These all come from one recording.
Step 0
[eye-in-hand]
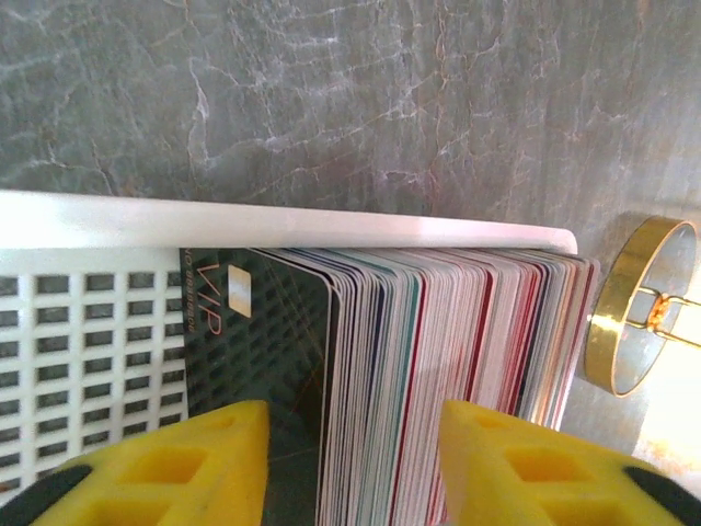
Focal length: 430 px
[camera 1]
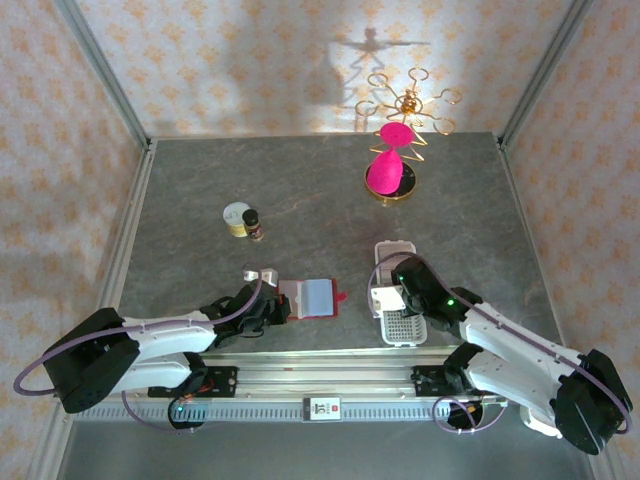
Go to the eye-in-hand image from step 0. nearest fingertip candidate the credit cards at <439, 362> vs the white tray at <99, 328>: the credit cards
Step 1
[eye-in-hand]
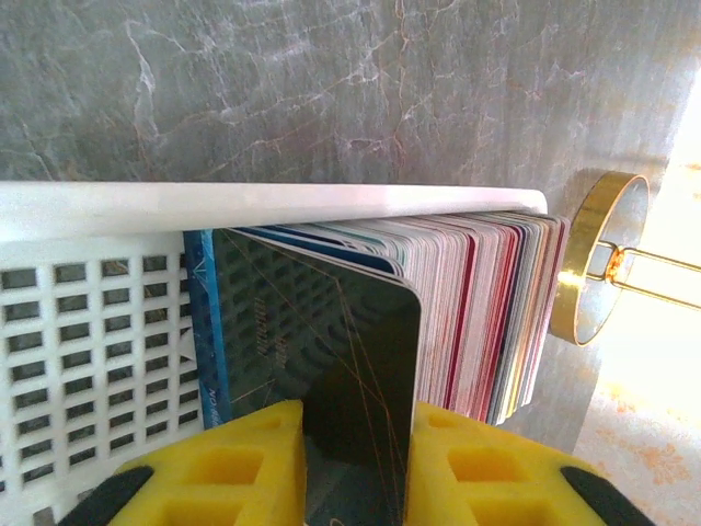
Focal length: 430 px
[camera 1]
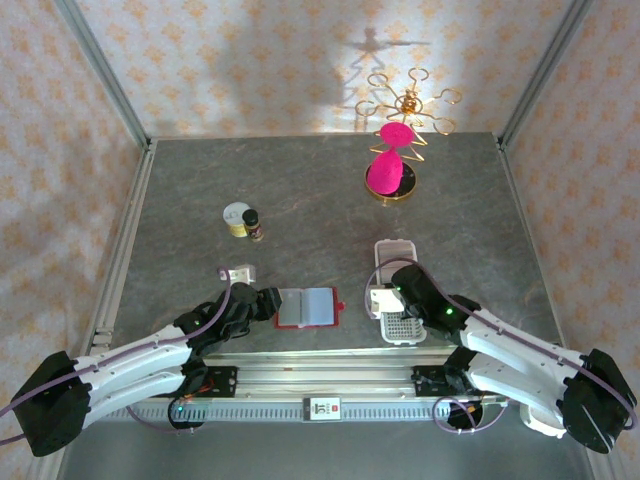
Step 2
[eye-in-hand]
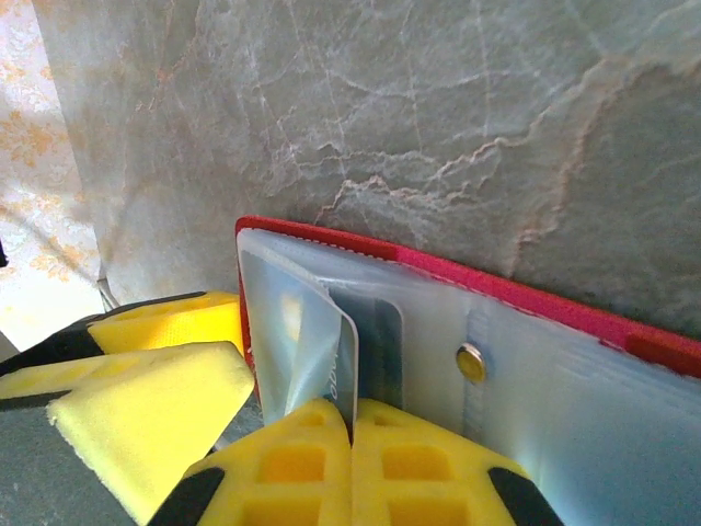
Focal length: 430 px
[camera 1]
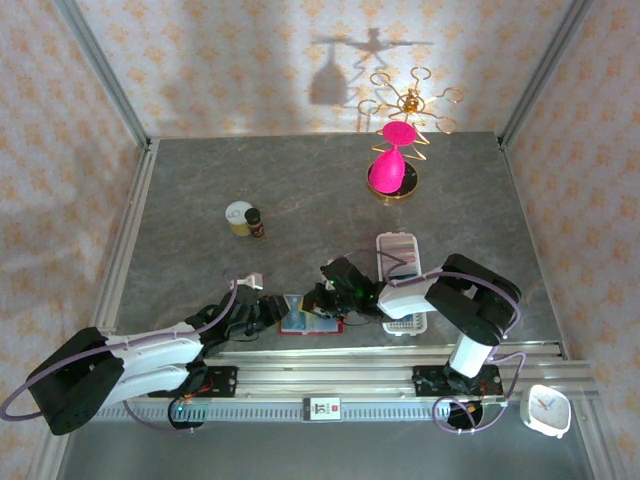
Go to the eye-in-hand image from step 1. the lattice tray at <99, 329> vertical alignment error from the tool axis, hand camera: up by 1.0 centimeters
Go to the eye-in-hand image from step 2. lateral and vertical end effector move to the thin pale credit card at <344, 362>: left by 0.2 centimeters / up by 1.6 centimeters
